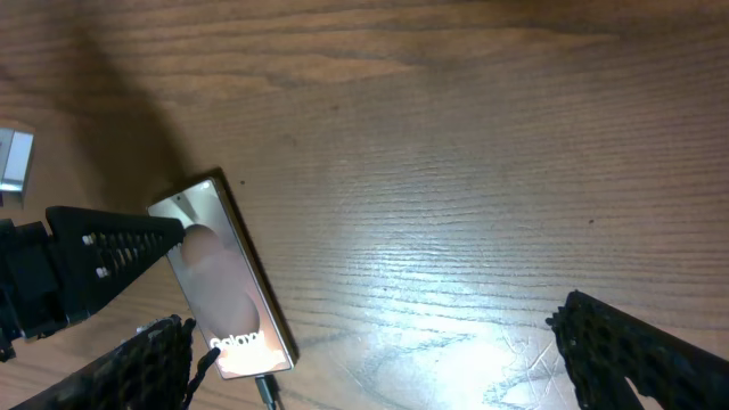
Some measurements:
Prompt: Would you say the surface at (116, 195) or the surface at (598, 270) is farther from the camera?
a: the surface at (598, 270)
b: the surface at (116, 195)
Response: b

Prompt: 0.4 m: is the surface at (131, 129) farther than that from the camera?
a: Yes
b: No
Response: b

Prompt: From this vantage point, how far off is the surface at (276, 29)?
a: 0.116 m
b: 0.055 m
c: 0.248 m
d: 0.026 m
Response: c

